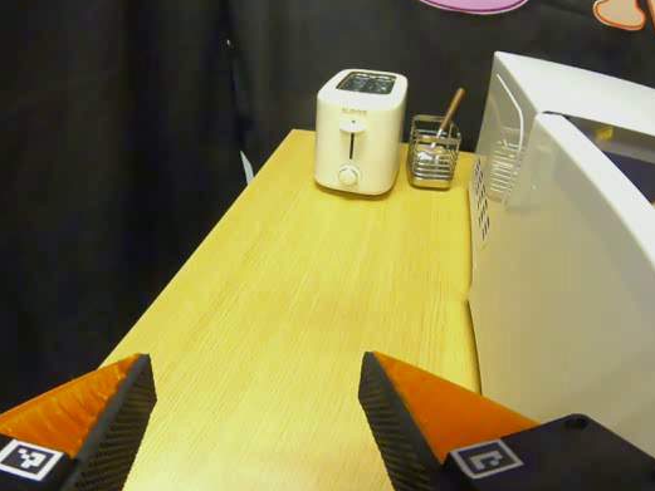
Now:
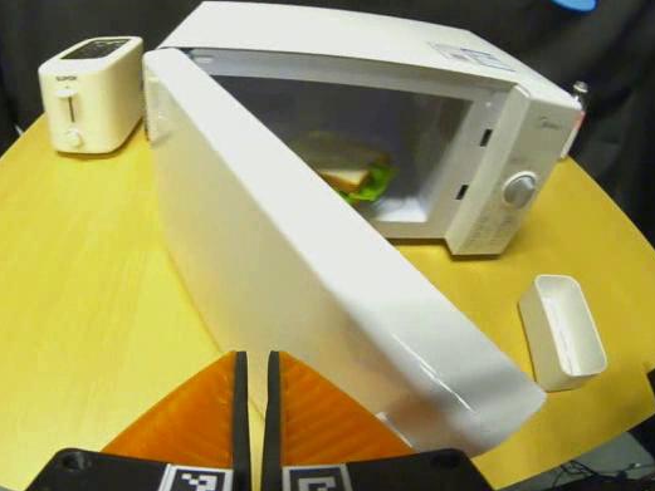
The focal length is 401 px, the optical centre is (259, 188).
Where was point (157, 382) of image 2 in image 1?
hidden
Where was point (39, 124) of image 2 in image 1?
[290, 153]
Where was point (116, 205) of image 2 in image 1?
[402, 254]
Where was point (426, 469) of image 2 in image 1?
on the gripper
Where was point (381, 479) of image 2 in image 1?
on the gripper
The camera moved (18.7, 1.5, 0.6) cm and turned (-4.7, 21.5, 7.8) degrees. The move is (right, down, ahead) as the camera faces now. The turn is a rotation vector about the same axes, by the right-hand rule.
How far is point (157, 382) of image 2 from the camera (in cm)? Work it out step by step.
Same point in image 1: hidden, so can't triangulate
Estimated depth ≈ 30.1 cm
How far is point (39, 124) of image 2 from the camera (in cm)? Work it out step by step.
Same point in image 1: (290, 153)
Lens distortion: too large to triangulate
Estimated depth ≈ 67.8 cm
